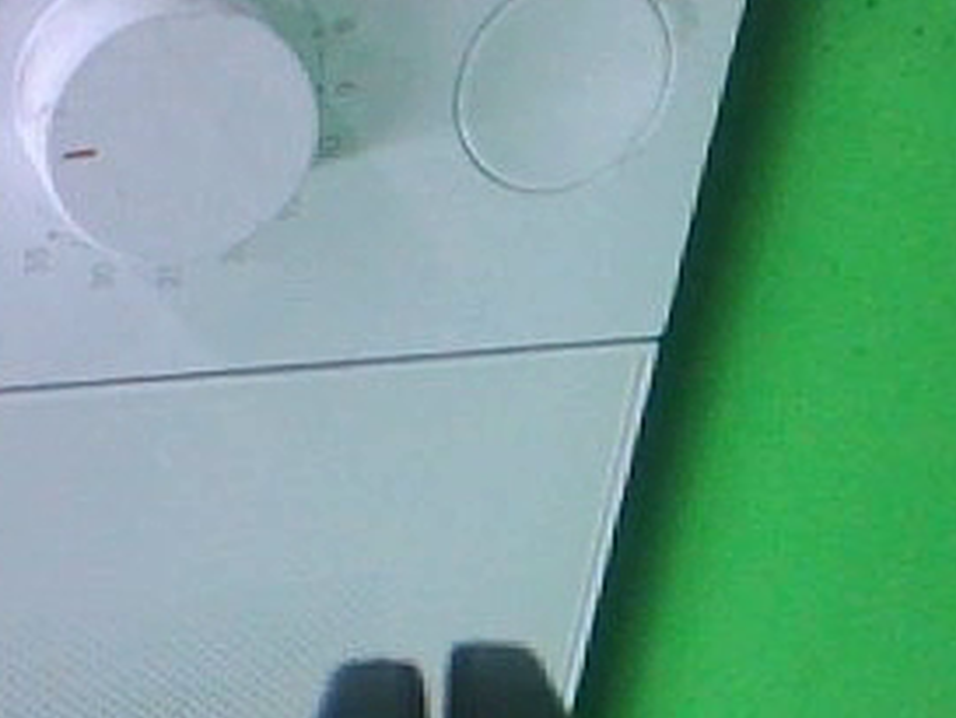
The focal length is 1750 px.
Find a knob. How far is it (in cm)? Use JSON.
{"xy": [166, 110], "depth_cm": 21.5}
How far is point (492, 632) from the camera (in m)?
0.305
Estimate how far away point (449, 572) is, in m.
0.294
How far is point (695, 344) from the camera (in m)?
0.300
